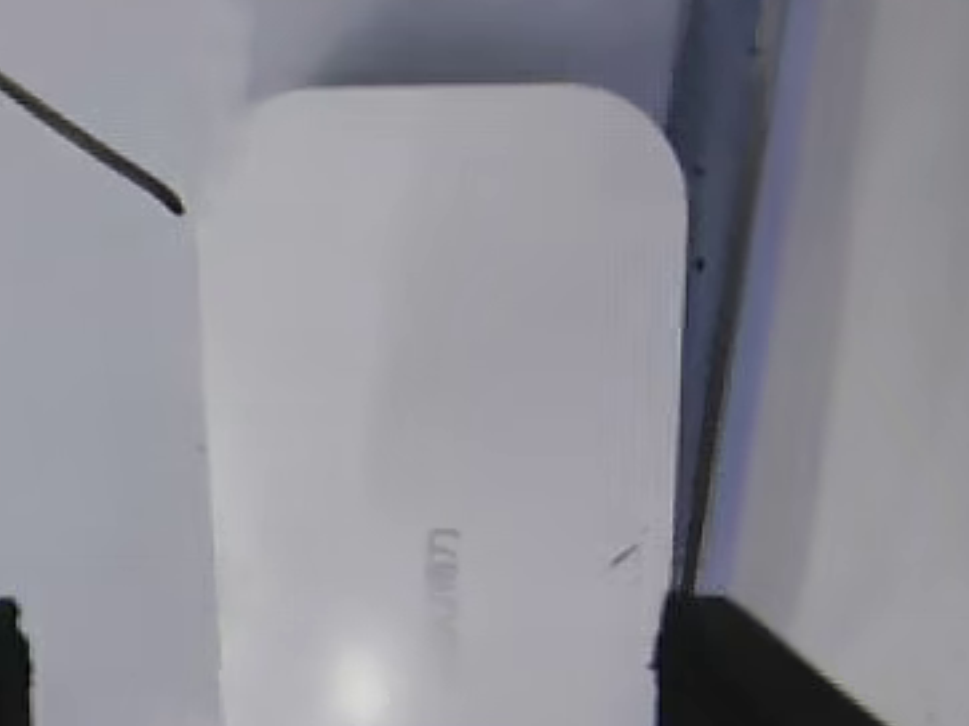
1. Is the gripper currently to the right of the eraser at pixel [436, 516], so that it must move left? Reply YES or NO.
NO
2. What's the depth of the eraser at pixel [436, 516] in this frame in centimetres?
17.9 cm
